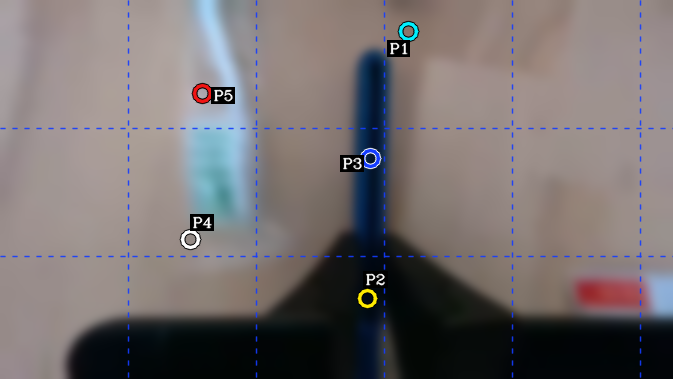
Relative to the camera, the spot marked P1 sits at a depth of 11.5 centimetres.
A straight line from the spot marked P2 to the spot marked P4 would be 6.1 centimetres long.
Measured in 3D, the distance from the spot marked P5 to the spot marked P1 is 7.3 centimetres.
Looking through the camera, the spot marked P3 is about 10.9 centimetres away.
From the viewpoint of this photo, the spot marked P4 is 11.3 centimetres away.
